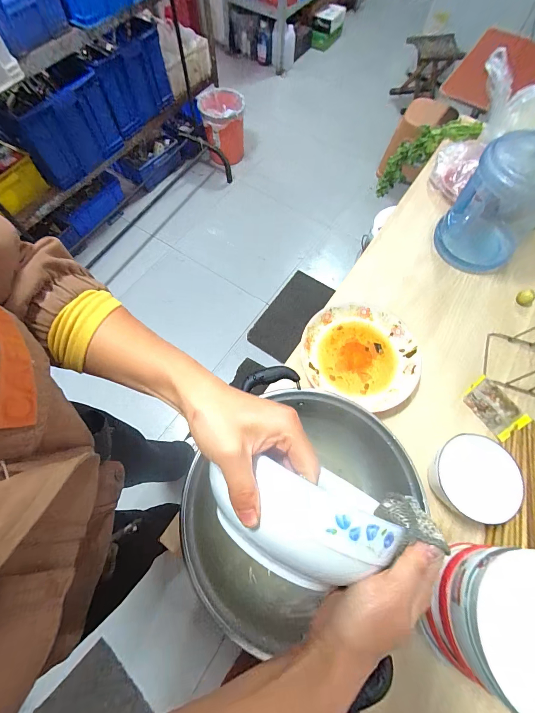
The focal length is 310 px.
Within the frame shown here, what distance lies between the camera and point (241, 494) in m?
0.20

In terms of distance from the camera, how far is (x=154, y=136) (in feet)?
5.01

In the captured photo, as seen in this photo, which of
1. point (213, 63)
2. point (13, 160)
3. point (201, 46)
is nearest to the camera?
point (13, 160)

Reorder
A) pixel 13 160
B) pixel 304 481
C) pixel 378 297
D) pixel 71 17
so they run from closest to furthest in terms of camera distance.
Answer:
pixel 304 481, pixel 378 297, pixel 71 17, pixel 13 160

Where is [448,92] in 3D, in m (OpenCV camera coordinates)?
(0.936, -1.363, 1.576)

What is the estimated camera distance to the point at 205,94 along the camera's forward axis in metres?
1.65

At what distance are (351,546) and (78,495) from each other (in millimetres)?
187

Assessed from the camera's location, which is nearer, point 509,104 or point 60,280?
point 60,280

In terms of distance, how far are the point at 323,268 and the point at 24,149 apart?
4.365ft

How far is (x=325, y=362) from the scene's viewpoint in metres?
0.54

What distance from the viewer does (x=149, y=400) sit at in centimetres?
120.4

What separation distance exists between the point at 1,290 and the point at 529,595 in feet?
1.69

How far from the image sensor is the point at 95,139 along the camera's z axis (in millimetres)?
1279

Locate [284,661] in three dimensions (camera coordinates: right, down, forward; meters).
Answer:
(0.012, 0.210, 0.210)

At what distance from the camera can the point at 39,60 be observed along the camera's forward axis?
1.05 m

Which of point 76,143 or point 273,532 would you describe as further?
point 76,143

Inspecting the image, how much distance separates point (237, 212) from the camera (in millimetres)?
1679

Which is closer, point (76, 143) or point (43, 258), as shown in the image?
point (43, 258)

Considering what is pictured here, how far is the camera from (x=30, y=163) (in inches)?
48.08

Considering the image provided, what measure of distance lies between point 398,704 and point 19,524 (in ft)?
1.74

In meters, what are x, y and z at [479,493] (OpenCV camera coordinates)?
(0.285, 0.185, 0.410)

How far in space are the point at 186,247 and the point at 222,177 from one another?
0.49m

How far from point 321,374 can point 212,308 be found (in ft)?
3.44
